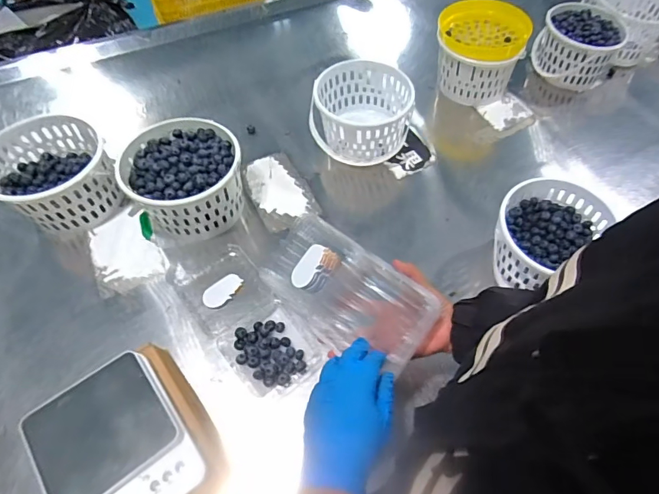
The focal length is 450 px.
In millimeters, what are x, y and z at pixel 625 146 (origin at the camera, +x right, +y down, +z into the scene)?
(638, -216, 887)

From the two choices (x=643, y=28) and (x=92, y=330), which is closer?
(x=92, y=330)

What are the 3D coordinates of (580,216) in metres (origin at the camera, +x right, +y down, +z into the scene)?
(0.401, -0.049, 0.671)

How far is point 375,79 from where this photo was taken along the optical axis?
2.900 ft

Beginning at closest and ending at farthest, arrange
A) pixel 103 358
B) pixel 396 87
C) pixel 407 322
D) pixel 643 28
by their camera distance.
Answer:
pixel 407 322 → pixel 103 358 → pixel 396 87 → pixel 643 28

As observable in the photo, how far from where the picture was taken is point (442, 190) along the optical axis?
2.664 ft

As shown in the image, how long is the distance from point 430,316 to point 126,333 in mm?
462

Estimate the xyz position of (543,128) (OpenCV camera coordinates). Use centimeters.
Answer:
(45.8, -25.4, 90.4)

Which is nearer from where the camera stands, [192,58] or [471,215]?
[471,215]

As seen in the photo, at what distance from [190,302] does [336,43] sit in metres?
0.734

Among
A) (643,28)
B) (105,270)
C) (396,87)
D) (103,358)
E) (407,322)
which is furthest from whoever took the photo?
(643,28)

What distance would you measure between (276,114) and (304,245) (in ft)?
1.293

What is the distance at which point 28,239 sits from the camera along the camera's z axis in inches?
31.73

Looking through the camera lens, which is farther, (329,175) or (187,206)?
(329,175)

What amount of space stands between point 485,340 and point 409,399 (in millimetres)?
356

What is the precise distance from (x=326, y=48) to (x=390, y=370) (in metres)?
0.879

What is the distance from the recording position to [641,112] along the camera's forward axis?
0.971 meters

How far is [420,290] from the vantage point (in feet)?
1.606

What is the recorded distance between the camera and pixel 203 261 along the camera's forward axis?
2.582 ft

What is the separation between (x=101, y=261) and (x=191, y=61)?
555mm

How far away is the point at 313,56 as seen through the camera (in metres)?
1.091

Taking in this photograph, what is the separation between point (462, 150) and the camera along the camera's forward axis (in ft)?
2.976

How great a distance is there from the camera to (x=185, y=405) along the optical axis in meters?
0.582
